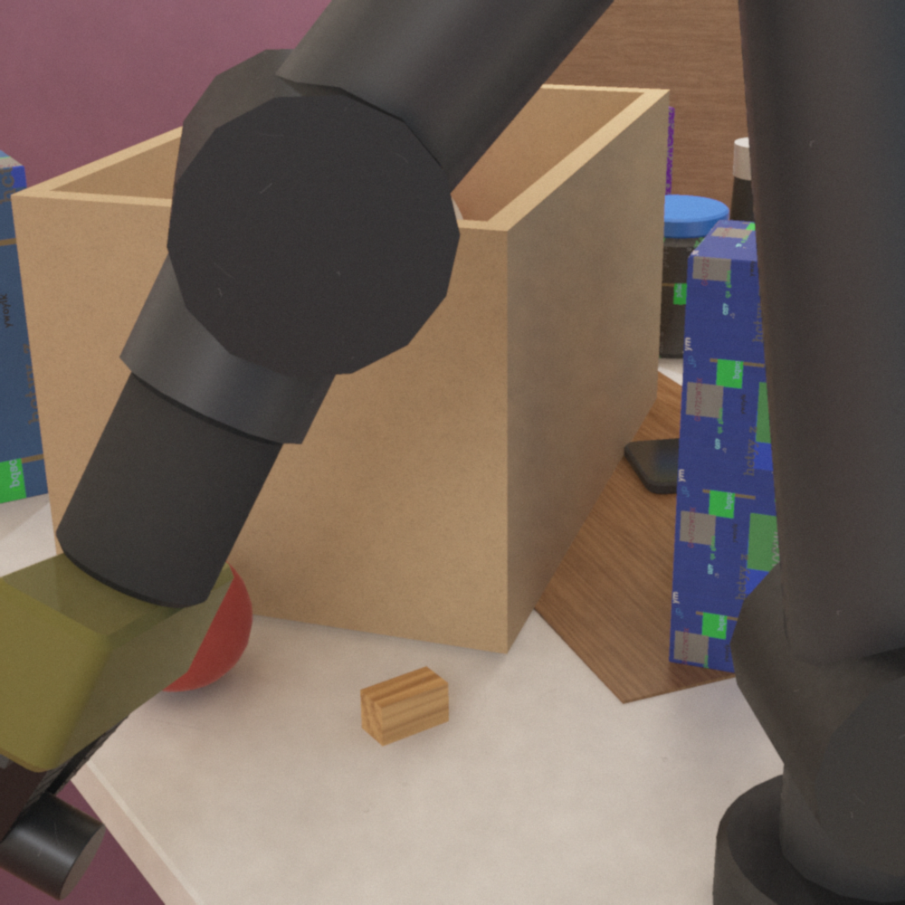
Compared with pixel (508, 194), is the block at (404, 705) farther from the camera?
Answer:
no
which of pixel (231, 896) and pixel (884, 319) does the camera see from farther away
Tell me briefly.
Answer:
pixel (231, 896)
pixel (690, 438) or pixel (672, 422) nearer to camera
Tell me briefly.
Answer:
The nearer one is pixel (690, 438).
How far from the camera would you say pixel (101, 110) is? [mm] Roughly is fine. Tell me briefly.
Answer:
That's 1358 mm.
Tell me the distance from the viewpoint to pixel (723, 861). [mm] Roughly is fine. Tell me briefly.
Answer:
The depth is 579 mm.
